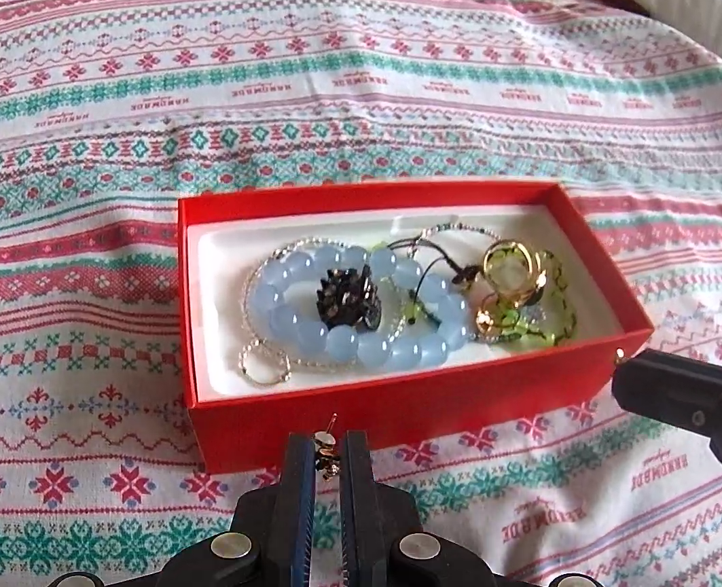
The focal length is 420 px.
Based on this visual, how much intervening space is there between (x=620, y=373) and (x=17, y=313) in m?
0.246

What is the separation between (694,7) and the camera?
1.817 feet

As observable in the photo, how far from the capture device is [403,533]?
8.3 centimetres

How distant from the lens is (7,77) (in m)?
0.293

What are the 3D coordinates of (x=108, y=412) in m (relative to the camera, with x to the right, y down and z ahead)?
(-0.095, 0.045, 0.168)

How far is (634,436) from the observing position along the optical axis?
200 mm

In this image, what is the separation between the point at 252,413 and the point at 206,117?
0.215m

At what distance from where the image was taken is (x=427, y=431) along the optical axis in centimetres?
19.1

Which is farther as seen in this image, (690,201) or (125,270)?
(690,201)

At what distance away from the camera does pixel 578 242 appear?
0.222 meters

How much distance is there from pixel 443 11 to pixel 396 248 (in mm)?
331

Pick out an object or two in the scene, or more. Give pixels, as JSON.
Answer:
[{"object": "earring", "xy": [328, 451]}]

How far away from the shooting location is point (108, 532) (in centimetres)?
13.8

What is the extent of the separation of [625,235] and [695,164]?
0.192 m

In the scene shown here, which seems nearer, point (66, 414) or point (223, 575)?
point (223, 575)

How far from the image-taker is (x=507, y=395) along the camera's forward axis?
0.181 metres

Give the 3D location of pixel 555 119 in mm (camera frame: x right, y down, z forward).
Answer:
(167, -148, 385)

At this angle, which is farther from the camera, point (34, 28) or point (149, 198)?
point (34, 28)
